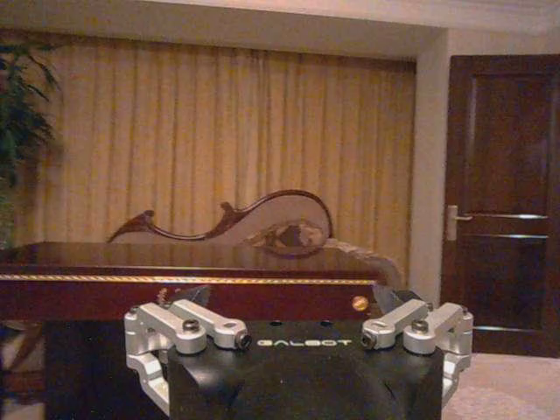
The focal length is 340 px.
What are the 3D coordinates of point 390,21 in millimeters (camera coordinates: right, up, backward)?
(797, 1334, -2362)

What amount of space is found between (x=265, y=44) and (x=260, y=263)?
2.43m

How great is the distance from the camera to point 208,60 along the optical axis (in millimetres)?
3032

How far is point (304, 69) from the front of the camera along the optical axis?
10.299 ft

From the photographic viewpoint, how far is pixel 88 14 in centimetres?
246.3

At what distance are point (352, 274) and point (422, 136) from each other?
83.03 inches

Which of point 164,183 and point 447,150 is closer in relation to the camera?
point 447,150

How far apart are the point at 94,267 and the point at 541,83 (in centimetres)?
277.9

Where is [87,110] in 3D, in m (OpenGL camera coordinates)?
(-1.630, 0.884, -2.931)

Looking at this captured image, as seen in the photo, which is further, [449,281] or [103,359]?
[449,281]

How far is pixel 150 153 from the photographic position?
118.22 inches

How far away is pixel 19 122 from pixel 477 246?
3.18 meters

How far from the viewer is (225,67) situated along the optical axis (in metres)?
3.05

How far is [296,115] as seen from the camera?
314.0 cm

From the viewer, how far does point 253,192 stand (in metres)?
3.11

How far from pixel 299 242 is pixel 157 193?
1.45m

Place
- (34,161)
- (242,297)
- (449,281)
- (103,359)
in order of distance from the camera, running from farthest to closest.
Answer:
(34,161) > (449,281) > (103,359) > (242,297)

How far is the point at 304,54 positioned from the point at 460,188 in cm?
182.1

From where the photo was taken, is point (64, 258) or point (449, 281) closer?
point (64, 258)

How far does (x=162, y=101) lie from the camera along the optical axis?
3.00m

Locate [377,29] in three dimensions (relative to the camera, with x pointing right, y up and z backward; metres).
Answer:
(0.741, 1.343, -2.481)

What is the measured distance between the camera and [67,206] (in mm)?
2949

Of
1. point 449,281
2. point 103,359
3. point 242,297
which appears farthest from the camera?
point 449,281
